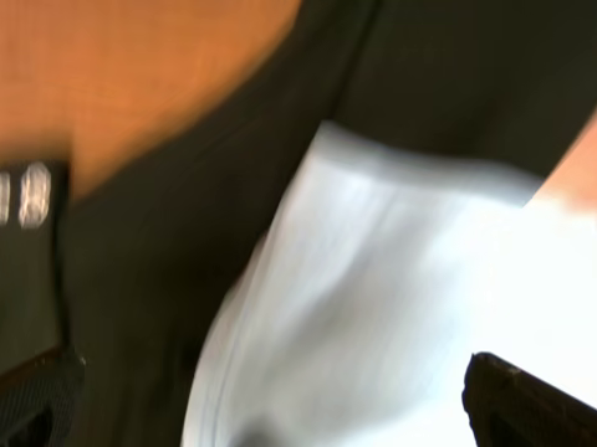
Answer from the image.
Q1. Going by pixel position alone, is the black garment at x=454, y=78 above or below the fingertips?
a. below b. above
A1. b.

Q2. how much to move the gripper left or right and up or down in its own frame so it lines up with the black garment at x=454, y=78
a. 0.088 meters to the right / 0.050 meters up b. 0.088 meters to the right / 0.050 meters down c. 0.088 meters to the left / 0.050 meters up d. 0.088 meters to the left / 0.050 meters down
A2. a.

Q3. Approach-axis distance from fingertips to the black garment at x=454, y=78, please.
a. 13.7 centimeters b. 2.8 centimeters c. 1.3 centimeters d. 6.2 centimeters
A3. a.

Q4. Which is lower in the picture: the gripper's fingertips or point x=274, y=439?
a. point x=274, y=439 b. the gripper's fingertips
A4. a.

